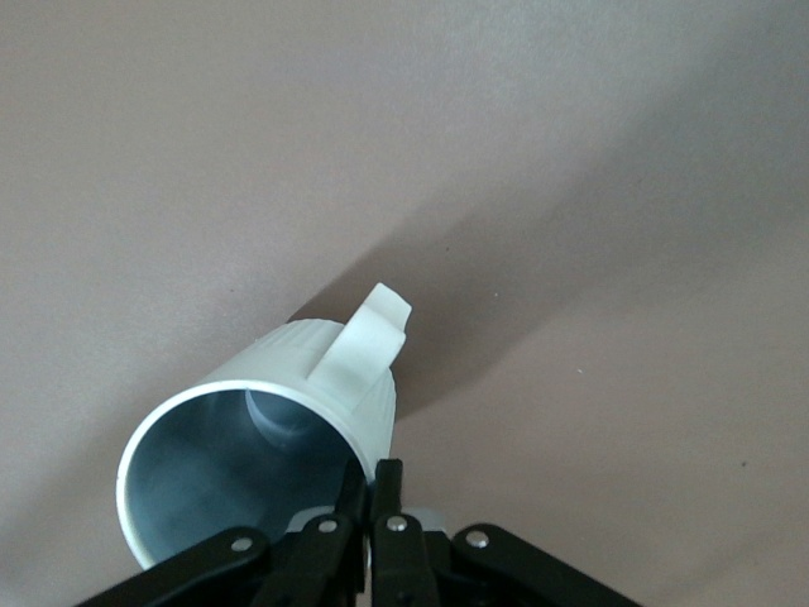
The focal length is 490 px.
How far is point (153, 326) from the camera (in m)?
0.258
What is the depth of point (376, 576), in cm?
9.2
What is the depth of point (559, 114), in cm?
21.9
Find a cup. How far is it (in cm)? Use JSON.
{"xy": [250, 448], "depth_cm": 21.7}
